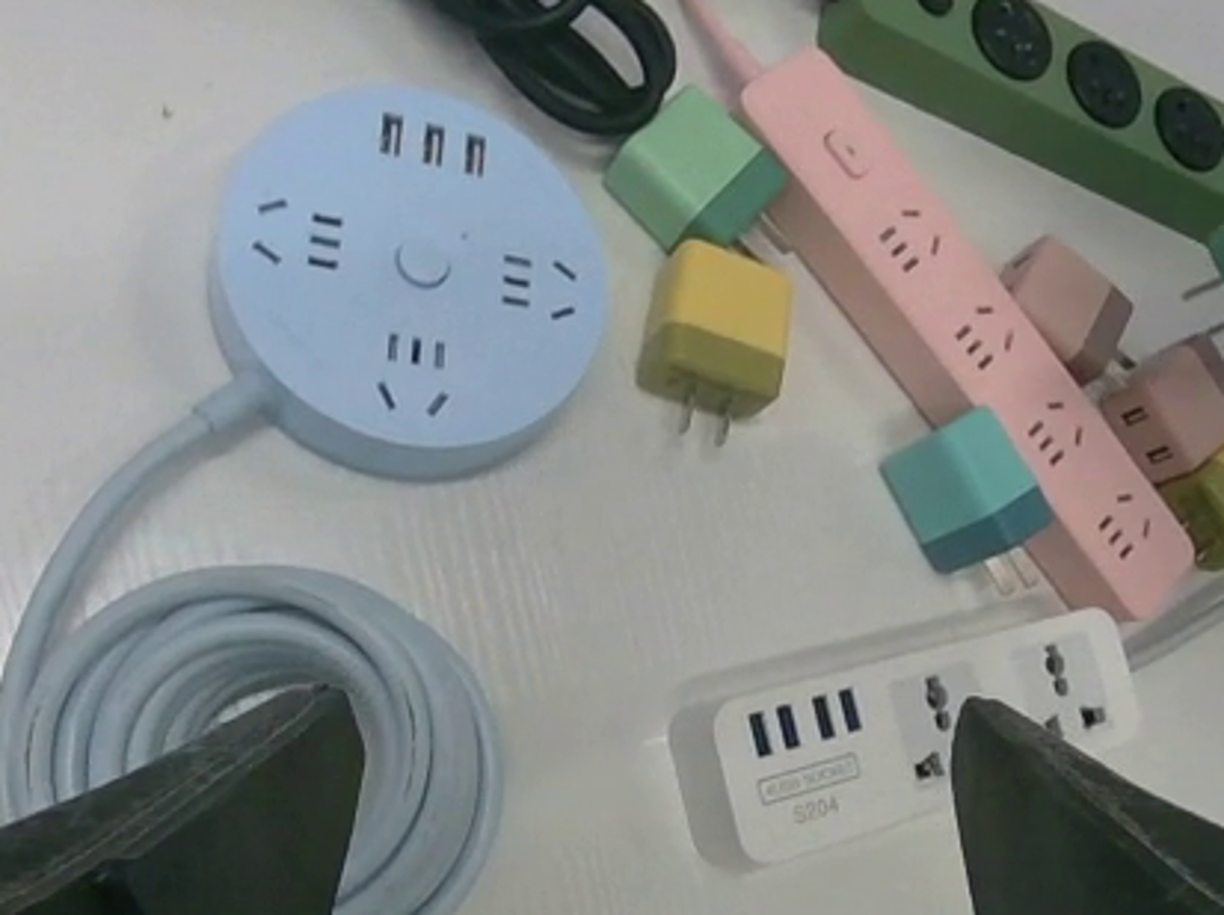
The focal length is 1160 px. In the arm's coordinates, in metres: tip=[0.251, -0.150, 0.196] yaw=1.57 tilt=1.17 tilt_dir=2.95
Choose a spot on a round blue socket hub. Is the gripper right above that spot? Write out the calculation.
Round blue socket hub: pixel (410, 256)
Where the gripper would land: (433, 776)
Gap right in the image ~ -0.012 m
Gap up in the image ~ 0.143 m
Image right, in the arm's axes = (cos(yaw), sin(yaw)) = (cos(1.57), sin(1.57)) = (0.001, 1.000)
Image up, in the arm's axes = (-sin(yaw), cos(yaw)) = (-1.000, 0.001)
Move = gap right * image right + gap up * image up = -0.012 * (0.001, 1.000) + 0.143 * (-1.000, 0.001) = (-0.143, -0.012) m
Target = tip + move = (0.251, -0.150) + (-0.143, -0.012) = (0.108, -0.162) m
Distance to move = sqrt((-0.143)**2 + (-0.012)**2) = 0.144 m
Lined up (within 0.02 m)? 0.144 >= 0.02, so no
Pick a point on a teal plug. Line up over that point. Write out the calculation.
Teal plug: pixel (961, 484)
Where the gripper would land: (433, 776)
Gap right in the image ~ 0.167 m
Gap up in the image ~ 0.101 m
Image right, in the arm's axes = (cos(yaw), sin(yaw)) = (cos(1.57), sin(1.57)) = (0.001, 1.000)
Image up, in the arm's axes = (-sin(yaw), cos(yaw)) = (-1.000, 0.001)
Move = gap right * image right + gap up * image up = 0.167 * (0.001, 1.000) + 0.101 * (-1.000, 0.001) = (-0.101, 0.167) m
Target = tip + move = (0.251, -0.150) + (-0.101, 0.167) = (0.150, 0.017) m
Distance to move = sqrt((-0.101)**2 + 0.167**2) = 0.195 m
Lined up already (within 0.02 m)? 0.195 >= 0.02, so no
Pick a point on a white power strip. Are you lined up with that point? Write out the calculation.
White power strip: pixel (825, 750)
Where the gripper would land: (433, 776)
Gap right in the image ~ 0.118 m
Gap up in the image ~ 0.014 m
Image right, in the arm's axes = (cos(yaw), sin(yaw)) = (cos(1.57), sin(1.57)) = (0.001, 1.000)
Image up, in the arm's axes = (-sin(yaw), cos(yaw)) = (-1.000, 0.001)
Move = gap right * image right + gap up * image up = 0.118 * (0.001, 1.000) + 0.014 * (-1.000, 0.001) = (-0.014, 0.118) m
Target = tip + move = (0.251, -0.150) + (-0.014, 0.118) = (0.237, -0.032) m
Distance to move = sqrt((-0.014)**2 + 0.118**2) = 0.119 m
Lined up (within 0.02 m)? 0.119 >= 0.02, so no
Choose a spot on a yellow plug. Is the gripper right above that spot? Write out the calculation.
Yellow plug: pixel (724, 306)
Where the gripper would land: (433, 776)
Gap right in the image ~ 0.085 m
Gap up in the image ~ 0.150 m
Image right, in the arm's axes = (cos(yaw), sin(yaw)) = (cos(1.57), sin(1.57)) = (0.001, 1.000)
Image up, in the arm's axes = (-sin(yaw), cos(yaw)) = (-1.000, 0.001)
Move = gap right * image right + gap up * image up = 0.085 * (0.001, 1.000) + 0.150 * (-1.000, 0.001) = (-0.150, 0.085) m
Target = tip + move = (0.251, -0.150) + (-0.150, 0.085) = (0.101, -0.065) m
Distance to move = sqrt((-0.150)**2 + 0.085**2) = 0.172 m
Lined up (within 0.02 m)? 0.172 >= 0.02, so no
